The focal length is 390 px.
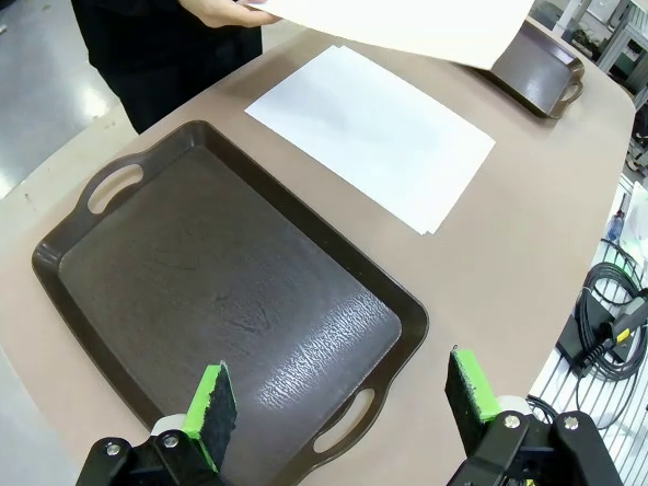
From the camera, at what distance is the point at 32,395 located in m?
0.337

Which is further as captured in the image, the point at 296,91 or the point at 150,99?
the point at 150,99

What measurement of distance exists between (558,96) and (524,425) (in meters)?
0.771

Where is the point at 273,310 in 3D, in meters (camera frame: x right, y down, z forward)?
(-0.055, 0.072, 0.416)

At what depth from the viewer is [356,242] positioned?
1.527 ft

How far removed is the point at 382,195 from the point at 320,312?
17.4 centimetres

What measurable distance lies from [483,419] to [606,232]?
0.835 metres

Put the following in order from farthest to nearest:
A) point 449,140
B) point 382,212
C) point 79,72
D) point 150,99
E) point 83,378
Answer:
1. point 79,72
2. point 150,99
3. point 449,140
4. point 382,212
5. point 83,378

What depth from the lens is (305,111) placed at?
541 mm

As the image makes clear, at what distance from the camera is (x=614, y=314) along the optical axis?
2.036 feet

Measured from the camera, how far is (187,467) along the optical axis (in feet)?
0.268

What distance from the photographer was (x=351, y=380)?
39.6cm

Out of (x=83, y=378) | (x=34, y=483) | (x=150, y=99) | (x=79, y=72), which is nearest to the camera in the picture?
(x=83, y=378)

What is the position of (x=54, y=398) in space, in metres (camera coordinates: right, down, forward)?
(-0.301, 0.171, 0.342)

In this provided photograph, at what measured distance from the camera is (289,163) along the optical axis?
50.0 centimetres

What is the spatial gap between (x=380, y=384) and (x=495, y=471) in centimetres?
32.6

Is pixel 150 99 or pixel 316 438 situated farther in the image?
pixel 150 99

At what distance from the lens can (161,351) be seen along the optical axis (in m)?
0.383

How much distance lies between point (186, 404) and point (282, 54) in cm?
53.0

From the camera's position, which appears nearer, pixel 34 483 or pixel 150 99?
pixel 150 99

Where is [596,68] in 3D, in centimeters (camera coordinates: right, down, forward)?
(66.8, -43.6, 74.2)

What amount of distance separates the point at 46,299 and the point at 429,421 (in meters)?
0.465

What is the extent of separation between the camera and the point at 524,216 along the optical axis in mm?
517
